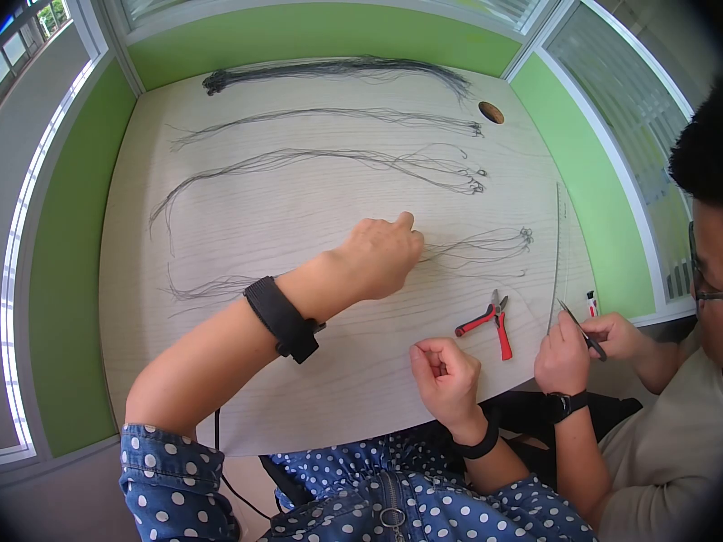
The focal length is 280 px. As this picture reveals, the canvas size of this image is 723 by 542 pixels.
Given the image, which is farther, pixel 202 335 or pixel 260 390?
pixel 260 390

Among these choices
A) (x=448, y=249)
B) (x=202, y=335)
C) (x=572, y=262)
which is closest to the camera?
(x=202, y=335)

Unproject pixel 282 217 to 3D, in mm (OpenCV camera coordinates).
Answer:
(-92, -63, 313)

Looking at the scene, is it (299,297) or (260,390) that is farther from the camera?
(260,390)

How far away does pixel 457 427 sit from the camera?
0.847 ft

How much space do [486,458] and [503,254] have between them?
10.84 inches

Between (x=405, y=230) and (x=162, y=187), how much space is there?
32.2cm

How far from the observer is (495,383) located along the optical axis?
31.4 centimetres

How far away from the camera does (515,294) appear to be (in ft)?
1.143

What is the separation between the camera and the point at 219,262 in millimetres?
289

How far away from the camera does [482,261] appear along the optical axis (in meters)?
0.351

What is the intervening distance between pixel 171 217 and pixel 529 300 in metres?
0.502

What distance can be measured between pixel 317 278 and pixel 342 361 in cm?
12.9

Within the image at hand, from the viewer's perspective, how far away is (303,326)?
0.629ft

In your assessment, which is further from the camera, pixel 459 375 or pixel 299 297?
pixel 459 375

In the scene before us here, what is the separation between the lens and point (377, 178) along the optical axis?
1.142 feet

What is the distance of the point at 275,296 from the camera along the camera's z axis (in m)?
0.183

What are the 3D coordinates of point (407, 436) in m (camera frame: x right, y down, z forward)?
(0.081, 0.283, 0.411)

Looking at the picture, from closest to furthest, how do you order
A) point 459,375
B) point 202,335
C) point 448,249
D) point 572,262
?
point 202,335, point 459,375, point 448,249, point 572,262

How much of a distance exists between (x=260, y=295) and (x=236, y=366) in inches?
2.02

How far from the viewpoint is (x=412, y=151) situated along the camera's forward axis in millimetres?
370

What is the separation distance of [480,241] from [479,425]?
9.36 inches

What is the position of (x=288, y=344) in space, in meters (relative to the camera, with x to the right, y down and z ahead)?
(-0.052, 0.052, 0.187)
